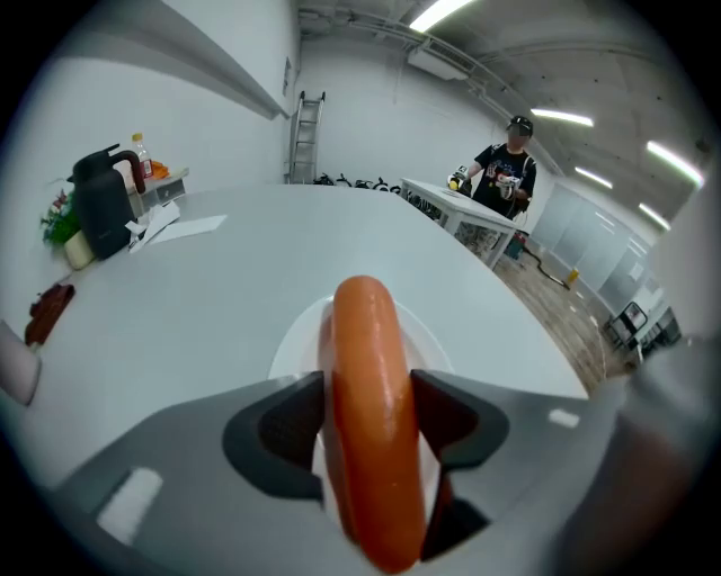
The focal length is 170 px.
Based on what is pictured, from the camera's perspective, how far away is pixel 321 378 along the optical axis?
0.333ft

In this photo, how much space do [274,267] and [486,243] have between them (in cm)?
136.0

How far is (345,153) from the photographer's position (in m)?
2.321

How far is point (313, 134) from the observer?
201.4 centimetres

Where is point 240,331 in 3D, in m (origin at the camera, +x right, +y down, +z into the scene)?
(-0.101, 0.036, 0.121)

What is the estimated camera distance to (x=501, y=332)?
163 millimetres

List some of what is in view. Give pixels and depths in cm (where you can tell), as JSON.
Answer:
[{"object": "sausage", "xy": [371, 450]}, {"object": "plate", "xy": [296, 344], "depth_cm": 11.1}]

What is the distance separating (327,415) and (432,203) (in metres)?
1.068

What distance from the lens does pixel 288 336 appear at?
116mm

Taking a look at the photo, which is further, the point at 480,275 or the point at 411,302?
the point at 480,275

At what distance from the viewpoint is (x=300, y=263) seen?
19.8 centimetres

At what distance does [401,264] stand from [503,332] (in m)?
0.155

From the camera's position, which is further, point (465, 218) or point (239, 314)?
point (465, 218)

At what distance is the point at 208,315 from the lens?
0.405ft

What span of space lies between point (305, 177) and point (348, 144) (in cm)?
87.2

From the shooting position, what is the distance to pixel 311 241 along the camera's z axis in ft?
0.794

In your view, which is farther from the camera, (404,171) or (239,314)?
(404,171)

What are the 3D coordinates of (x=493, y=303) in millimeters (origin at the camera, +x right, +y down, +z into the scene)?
(182, 22, 202)
